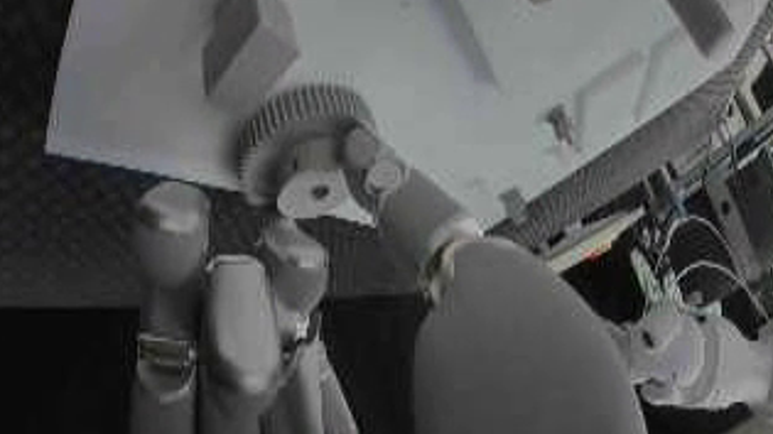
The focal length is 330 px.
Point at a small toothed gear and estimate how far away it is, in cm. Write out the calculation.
Location: (303, 114)
Edge pixels: (240, 173), (350, 90)
Size in the image = √((350 − 240)² + (173 − 90)²) = 138 px
Physical size ≈ 4.8 cm
Depth = focal length × physical size / size in the image = 330 × 4.8 / 138 = 11.5 cm
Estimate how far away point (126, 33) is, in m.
0.066
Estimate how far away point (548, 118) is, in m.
0.190
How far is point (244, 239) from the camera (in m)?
0.187
